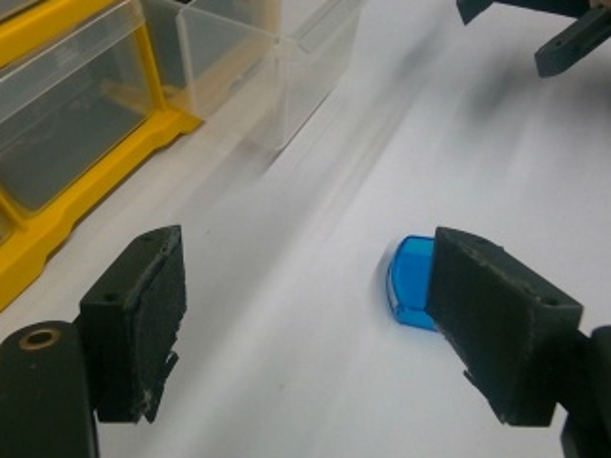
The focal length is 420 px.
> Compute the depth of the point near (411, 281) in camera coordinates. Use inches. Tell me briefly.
About 9.2 inches from the camera.
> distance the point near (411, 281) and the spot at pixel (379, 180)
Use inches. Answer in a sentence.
It's about 3.4 inches.
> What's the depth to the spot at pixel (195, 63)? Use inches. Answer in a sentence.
It's 9.6 inches away.
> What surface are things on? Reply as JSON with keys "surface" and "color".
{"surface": "flat, smooth tabletop-like surface", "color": "white"}
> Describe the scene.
Two dark gripper fingers reach in over a pale, flat surface, with a shiny translucent blue object partly hidden behind the right one. At the upper left is a yellow-framed storage unit with clear drawers, one of which sticks out. Part of another dark object shows at the top right.
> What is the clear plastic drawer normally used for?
It is normally used for storing and sorting small items.
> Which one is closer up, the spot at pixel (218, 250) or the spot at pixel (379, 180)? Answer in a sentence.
The spot at pixel (218, 250) is nearer the lens.
